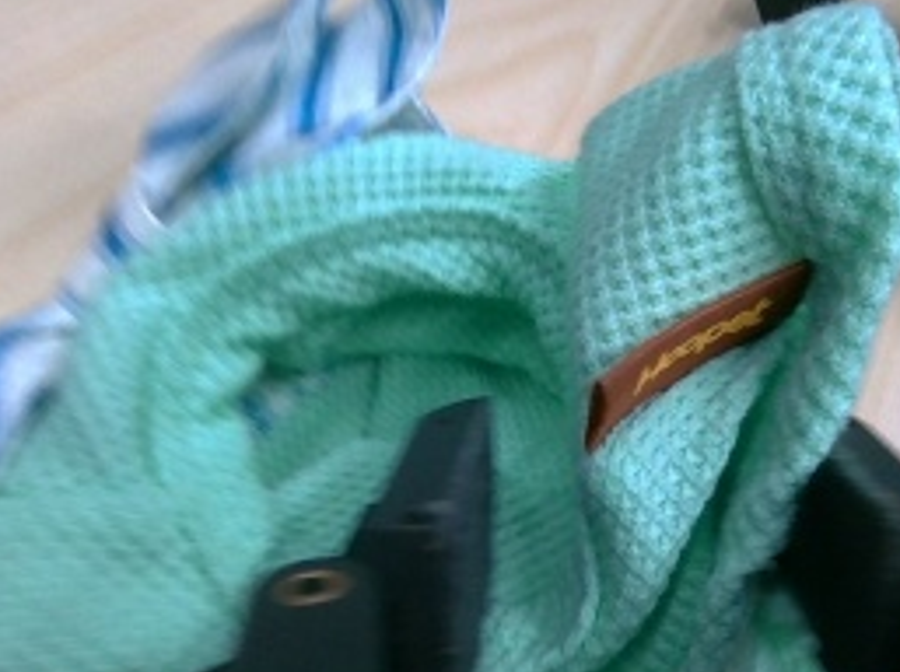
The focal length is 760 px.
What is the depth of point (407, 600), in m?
0.072
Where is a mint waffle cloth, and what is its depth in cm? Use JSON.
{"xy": [351, 376], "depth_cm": 11.4}
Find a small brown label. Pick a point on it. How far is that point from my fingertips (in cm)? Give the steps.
Where the fingertips would meet: at (632, 463), depth: about 11.4 cm
Small brown label: at (698, 348), depth: about 8.1 cm
Ahead = object depth - fingertip depth = 8.1 - 11.4 = -3.3 cm
Right of the fingertips: about 0.4 cm
Down from the fingertips: about -1.4 cm
Total distance = sqrt(ahead^2 + right^2 + down^2) = sqrt((-3.3)^2 + 0.4^2 + (-1.4)^2) = 3.6 cm
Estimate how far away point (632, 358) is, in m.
0.080
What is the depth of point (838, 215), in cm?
7.3
